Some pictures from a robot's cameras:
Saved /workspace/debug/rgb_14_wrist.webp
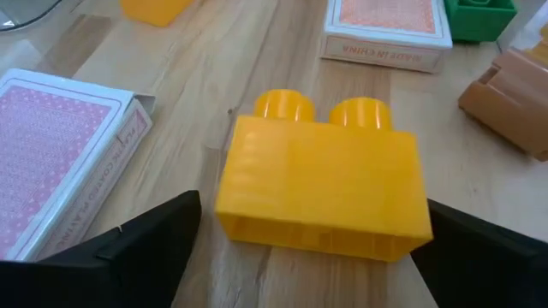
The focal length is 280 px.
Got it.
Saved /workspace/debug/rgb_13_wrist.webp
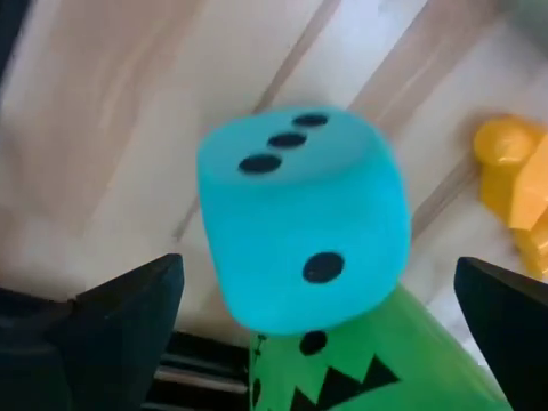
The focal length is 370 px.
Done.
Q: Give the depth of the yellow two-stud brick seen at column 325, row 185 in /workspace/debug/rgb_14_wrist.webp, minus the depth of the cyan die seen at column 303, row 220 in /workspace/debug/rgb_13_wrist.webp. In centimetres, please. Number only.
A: -4.6
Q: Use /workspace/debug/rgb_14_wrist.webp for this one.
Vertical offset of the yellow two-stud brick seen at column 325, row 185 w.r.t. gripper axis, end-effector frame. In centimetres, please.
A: up: 1.9
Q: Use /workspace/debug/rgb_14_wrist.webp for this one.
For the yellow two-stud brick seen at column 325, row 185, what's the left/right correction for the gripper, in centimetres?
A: right: 0.5
